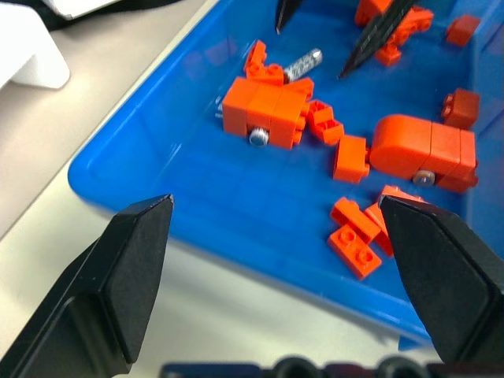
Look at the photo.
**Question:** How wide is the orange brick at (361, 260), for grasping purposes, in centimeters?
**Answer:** 1.6 centimeters.

